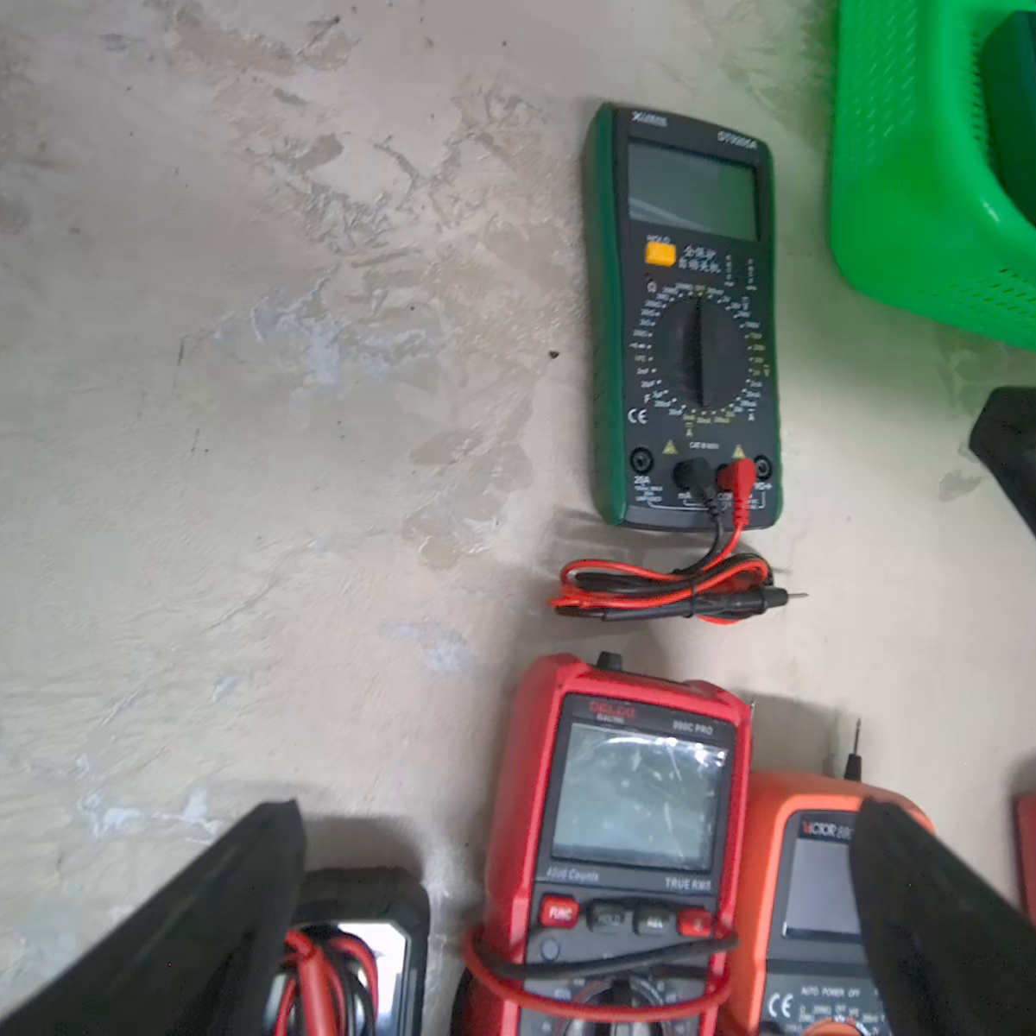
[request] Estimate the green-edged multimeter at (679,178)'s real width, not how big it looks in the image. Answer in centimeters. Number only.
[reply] 8.0
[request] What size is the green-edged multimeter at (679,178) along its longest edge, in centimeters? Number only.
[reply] 16.6
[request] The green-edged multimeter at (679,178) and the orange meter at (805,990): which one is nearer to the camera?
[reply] orange meter
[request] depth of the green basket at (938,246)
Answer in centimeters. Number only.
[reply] 23.9
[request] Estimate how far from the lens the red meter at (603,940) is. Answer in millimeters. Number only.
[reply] 175
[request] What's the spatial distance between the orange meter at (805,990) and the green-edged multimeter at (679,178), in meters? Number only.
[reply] 0.296
